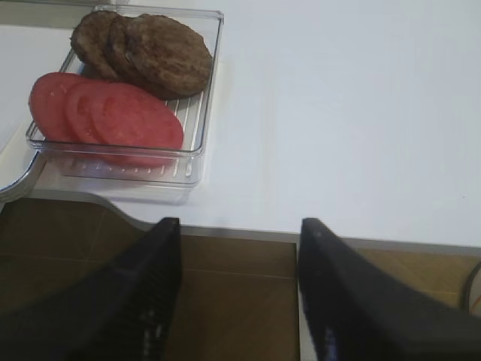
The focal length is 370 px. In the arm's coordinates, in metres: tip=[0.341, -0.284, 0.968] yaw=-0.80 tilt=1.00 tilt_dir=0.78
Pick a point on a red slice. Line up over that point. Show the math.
Red slice: at (50, 88)
Where the gripper would land: (244, 339)
Offset right in the image ≈ -0.151 m
Offset up in the image ≈ 0.172 m
Image right, in the arm's axes = (cos(yaw), sin(yaw)) = (cos(-0.80), sin(-0.80)) = (0.697, -0.717)
Image up, in the arm's axes = (-sin(yaw), cos(yaw)) = (0.717, 0.697)
Move = offset right · image right + offset up · image up = -0.151 · (0.697, -0.717) + 0.172 · (0.717, 0.697) = (0.018, 0.228) m
Goal = tip + move = (0.341, -0.284) + (0.018, 0.228) = (0.359, -0.056) m
Length of the move = √(0.018² + 0.228²) = 0.229 m
Lined up before the move (within 0.02 m)? 0.229 ≥ 0.02, so no
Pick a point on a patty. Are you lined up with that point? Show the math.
Patty: at (166, 50)
Where the gripper would land: (244, 339)
Offset right in the image ≈ -0.074 m
Offset up in the image ≈ 0.250 m
Image right, in the arm's axes = (cos(yaw), sin(yaw)) = (cos(-0.80), sin(-0.80)) = (0.697, -0.717)
Image up, in the arm's axes = (-sin(yaw), cos(yaw)) = (0.717, 0.697)
Move = offset right · image right + offset up · image up = -0.074 · (0.697, -0.717) + 0.250 · (0.717, 0.697) = (0.128, 0.227) m
Goal = tip + move = (0.341, -0.284) + (0.128, 0.227) = (0.469, -0.057) m
Length of the move = √(0.128² + 0.227²) = 0.261 m
Lined up (within 0.02 m)? 0.261 ≥ 0.02, so no
